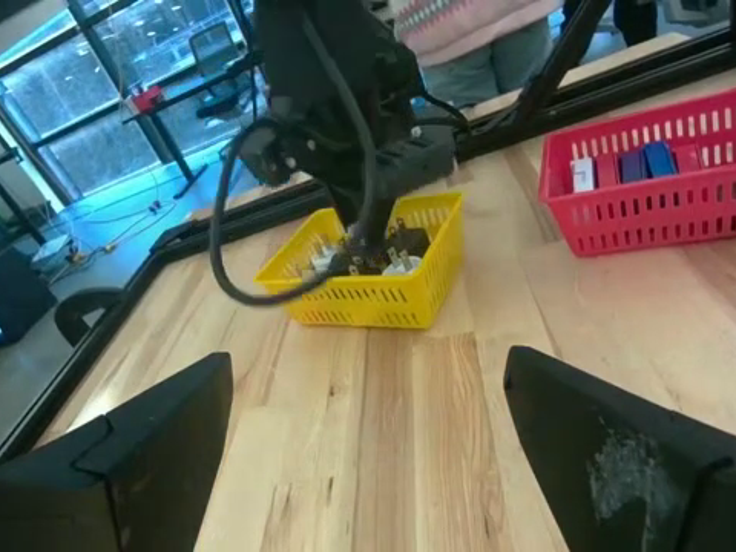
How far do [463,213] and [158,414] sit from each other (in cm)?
43.8

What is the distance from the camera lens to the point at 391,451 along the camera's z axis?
286 millimetres

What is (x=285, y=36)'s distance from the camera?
26.1 cm

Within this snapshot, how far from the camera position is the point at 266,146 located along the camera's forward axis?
12.46 inches

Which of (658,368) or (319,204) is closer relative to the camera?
(658,368)

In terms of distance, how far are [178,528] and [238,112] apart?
4.732 m

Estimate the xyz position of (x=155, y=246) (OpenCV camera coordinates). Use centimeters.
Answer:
(-31.1, -4.4, 70.4)

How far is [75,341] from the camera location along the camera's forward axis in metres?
0.600

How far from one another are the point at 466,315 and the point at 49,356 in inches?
117.90

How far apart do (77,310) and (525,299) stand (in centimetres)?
52.9

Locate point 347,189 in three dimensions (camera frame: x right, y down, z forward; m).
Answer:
(-0.015, -0.061, 0.350)

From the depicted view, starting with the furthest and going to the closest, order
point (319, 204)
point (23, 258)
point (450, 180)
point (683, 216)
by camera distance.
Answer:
point (23, 258), point (319, 204), point (450, 180), point (683, 216)

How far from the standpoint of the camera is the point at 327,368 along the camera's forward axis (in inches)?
14.46

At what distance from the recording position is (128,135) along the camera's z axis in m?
4.412

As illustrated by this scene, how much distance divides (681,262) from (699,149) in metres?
0.111

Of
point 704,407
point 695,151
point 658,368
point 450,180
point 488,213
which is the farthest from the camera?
point 450,180

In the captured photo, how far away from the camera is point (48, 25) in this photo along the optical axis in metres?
3.939

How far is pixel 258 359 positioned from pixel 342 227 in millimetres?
130

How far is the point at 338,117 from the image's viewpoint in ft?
1.022

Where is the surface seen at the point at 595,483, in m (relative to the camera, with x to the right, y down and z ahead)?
(0.035, 0.032, 0.079)

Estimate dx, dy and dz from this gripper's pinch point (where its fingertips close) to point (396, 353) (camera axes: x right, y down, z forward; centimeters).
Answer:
(1.8, 3.5, 24.4)

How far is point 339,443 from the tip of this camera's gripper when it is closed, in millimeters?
212

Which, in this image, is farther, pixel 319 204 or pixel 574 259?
pixel 319 204

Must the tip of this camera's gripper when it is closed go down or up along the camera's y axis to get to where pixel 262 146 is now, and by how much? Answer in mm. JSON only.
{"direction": "up", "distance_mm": 104}

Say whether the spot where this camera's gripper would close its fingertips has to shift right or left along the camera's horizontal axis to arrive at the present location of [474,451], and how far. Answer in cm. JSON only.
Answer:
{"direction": "right", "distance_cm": 5.4}

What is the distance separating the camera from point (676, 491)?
0.064m

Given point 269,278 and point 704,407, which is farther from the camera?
point 269,278
